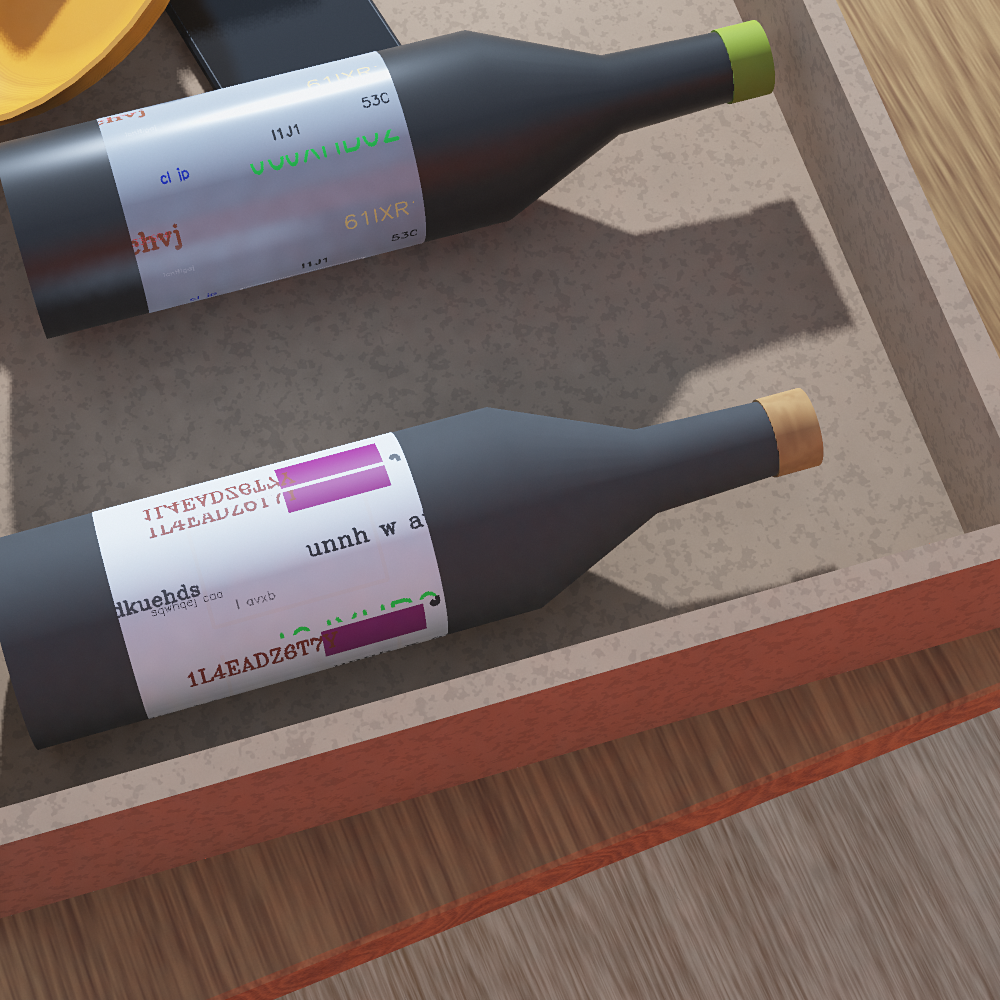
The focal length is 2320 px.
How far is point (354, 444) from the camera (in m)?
0.831
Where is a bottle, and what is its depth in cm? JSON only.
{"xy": [335, 162], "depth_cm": 86.6}
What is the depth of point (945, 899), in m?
1.758
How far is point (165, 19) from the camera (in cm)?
98.4
